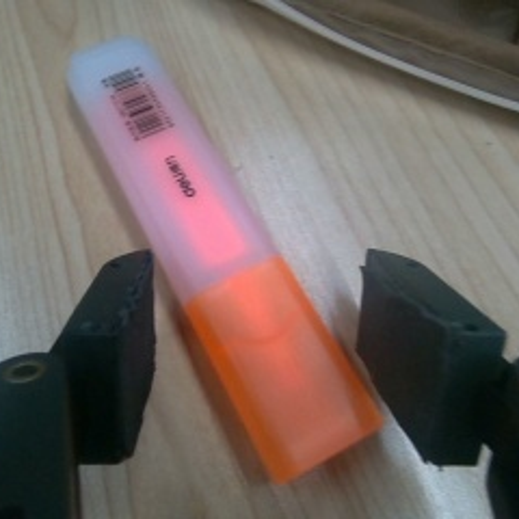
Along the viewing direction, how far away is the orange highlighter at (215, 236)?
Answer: 107 millimetres
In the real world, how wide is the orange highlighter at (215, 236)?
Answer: 25 millimetres
